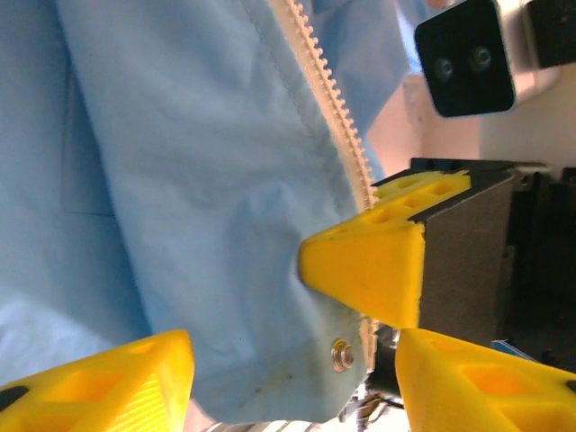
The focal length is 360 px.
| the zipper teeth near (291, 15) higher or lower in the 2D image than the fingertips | higher |
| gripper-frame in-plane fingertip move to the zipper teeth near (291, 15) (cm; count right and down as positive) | [-0.1, -8.1] |
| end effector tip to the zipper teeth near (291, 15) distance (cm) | 10.1 |
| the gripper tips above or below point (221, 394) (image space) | above |
